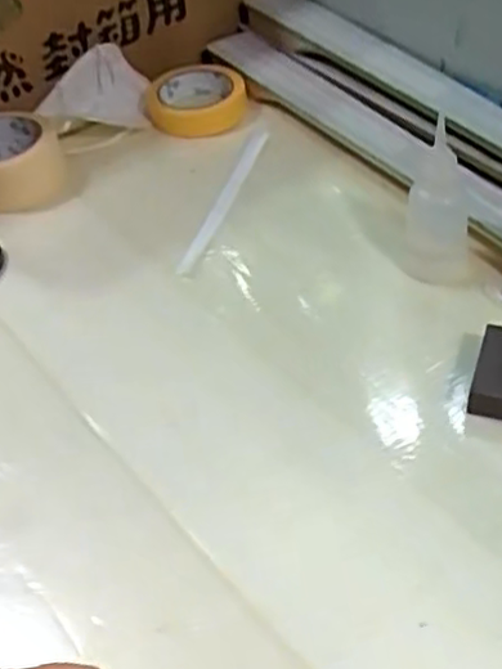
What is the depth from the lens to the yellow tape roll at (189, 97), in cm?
82.3
